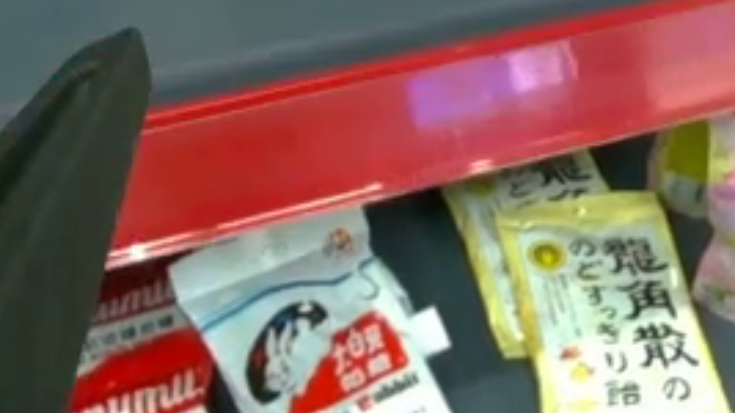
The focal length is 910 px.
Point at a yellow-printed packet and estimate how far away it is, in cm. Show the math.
Position in the image: (609, 320)
Edge pixels: (526, 339), (690, 305)
Apparent size = √((690 − 526)² + (339 − 305)²) = 167 px
Physical size ≈ 12.5 cm
Depth = focal length × physical size / apparent size = 910 × 12.5 / 167 = 68.1 cm
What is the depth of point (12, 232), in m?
0.090
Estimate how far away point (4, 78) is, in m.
0.246
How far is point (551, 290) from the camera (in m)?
0.655
